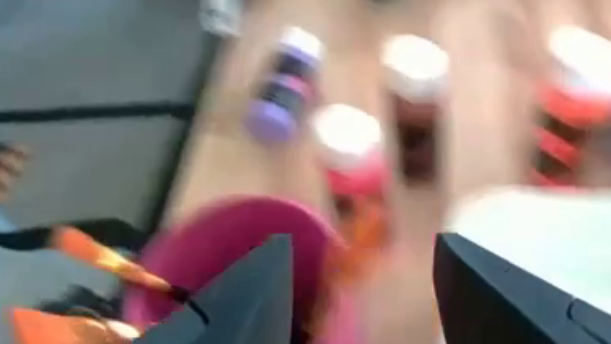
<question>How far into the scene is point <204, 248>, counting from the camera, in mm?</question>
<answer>211 millimetres</answer>
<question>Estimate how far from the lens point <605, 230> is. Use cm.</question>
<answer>23.4 centimetres</answer>
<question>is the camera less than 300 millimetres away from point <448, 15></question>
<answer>no</answer>
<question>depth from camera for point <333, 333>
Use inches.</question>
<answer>6.4 inches</answer>
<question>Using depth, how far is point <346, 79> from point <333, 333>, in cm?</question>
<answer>29.1 centimetres</answer>
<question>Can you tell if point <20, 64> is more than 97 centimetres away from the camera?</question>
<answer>yes</answer>
